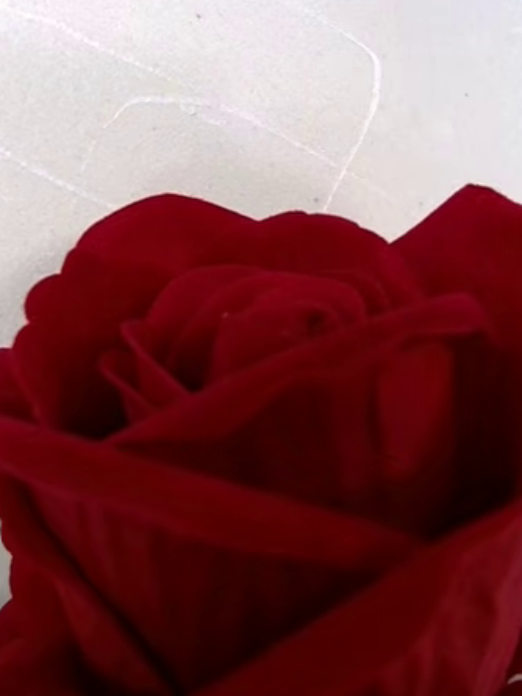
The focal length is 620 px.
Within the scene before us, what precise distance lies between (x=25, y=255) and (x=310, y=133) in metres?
0.055

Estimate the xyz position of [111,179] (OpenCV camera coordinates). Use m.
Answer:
(-0.026, -0.029, 0.106)

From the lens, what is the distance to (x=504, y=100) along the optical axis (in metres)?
0.121

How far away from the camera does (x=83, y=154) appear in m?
0.105

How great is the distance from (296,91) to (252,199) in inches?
0.85

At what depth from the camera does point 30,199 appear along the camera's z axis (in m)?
0.104

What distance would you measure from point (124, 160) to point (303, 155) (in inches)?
1.27

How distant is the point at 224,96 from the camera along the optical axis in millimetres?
109

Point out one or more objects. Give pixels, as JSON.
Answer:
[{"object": "rose bloom", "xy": [293, 480]}]

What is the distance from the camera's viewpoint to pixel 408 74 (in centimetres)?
11.7

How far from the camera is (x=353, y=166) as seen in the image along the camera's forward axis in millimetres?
115

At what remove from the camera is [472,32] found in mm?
119

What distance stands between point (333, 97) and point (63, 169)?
0.051 meters

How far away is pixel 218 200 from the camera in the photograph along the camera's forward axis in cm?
11.0

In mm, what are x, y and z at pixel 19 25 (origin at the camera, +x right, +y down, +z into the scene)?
(-40, -53, 101)
